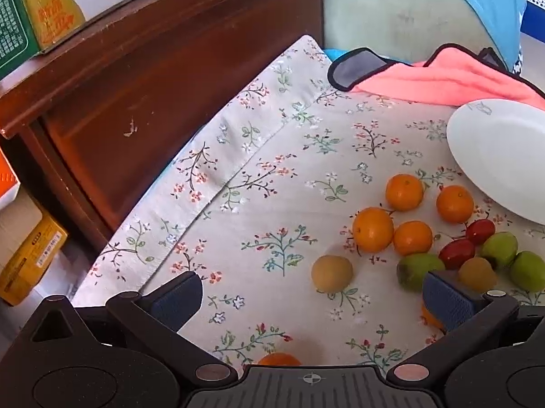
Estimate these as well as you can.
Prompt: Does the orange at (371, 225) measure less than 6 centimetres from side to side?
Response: yes

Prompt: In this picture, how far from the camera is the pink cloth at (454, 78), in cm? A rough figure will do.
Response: approximately 39 centimetres

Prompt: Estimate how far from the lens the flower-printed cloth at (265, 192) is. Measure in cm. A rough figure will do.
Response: approximately 31 centimetres

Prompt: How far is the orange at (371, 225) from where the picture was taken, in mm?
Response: approximately 246 millimetres

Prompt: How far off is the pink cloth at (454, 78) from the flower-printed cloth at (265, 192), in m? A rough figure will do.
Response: approximately 0.28 metres

